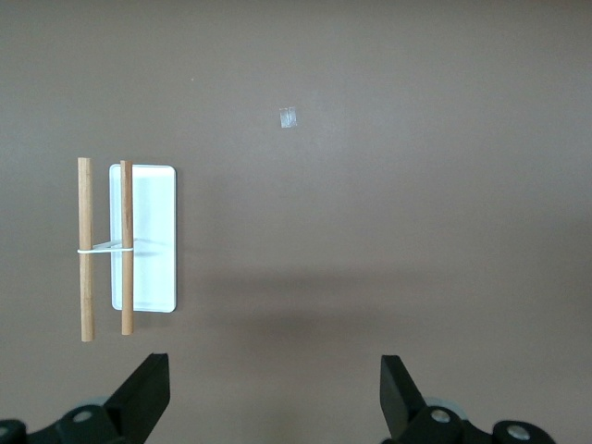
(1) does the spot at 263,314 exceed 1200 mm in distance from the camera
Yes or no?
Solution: no
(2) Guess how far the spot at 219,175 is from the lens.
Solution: around 573 mm
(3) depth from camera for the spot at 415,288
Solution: around 580 mm
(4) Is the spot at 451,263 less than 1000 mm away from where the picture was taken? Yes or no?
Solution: yes
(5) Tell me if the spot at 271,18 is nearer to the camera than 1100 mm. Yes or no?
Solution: yes
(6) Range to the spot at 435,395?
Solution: around 598 mm
